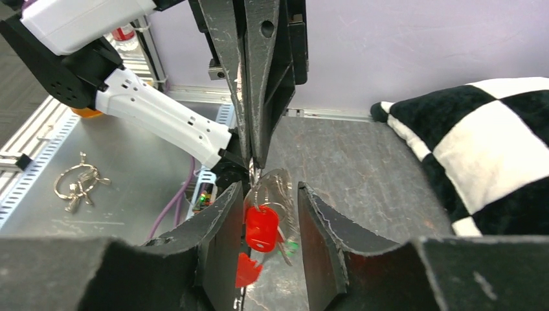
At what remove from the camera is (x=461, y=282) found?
0.030 metres

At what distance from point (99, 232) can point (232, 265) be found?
0.515m

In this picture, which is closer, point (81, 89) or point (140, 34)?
point (81, 89)

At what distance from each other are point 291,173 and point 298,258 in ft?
0.588

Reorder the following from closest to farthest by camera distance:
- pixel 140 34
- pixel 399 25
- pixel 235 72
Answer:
pixel 235 72
pixel 399 25
pixel 140 34

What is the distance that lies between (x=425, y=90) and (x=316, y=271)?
0.751 metres

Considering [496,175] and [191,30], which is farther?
[191,30]

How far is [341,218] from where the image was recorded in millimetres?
96

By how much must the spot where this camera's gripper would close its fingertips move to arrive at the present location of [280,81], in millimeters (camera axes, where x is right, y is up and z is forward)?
(6, 67, 39)

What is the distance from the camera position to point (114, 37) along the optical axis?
2.748 feet

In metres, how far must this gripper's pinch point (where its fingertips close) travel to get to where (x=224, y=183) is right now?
0.331

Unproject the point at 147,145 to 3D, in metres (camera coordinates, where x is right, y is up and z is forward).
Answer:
(-0.287, 0.025, 0.641)

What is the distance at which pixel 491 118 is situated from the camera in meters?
0.472

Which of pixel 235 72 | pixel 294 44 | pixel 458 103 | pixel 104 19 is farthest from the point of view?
pixel 458 103

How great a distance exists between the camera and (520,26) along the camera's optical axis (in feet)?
1.864

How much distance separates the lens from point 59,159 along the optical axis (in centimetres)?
61.1

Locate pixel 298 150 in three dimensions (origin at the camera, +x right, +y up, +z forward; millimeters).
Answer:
(57, 13, 640)

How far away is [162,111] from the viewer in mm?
412

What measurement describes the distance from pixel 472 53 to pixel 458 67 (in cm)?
3.8

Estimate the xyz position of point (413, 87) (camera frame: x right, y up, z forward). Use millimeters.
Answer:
(353, 175, 701)

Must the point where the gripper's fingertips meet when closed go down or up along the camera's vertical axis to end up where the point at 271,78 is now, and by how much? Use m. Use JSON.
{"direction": "up", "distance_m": 0.069}

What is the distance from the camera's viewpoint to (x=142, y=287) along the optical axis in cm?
4.1

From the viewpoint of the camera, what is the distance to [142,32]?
625mm

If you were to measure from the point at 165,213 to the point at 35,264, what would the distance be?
0.545 metres

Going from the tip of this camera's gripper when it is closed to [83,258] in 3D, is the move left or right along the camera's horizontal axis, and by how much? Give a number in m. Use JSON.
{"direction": "left", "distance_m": 0.020}

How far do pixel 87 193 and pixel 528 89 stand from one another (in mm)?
845

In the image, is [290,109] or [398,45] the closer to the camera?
[398,45]
